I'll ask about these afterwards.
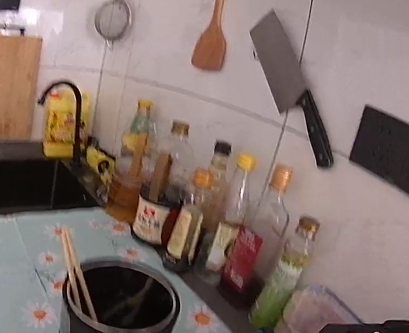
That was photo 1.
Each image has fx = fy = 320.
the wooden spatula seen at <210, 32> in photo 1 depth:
0.68 m
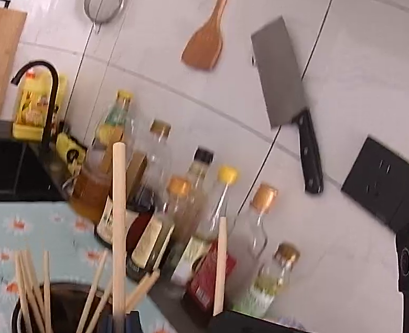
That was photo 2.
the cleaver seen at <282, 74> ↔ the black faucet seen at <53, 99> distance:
0.67 m
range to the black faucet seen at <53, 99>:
0.87 m
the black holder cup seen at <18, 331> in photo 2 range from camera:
0.18 m
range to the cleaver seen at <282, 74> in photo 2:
0.50 m
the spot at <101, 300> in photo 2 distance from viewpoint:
0.24 m
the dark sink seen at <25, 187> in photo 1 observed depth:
0.98 m
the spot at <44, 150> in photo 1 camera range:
1.03 m
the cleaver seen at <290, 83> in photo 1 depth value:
0.53 m
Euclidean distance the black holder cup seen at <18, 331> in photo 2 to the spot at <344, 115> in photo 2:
0.47 m
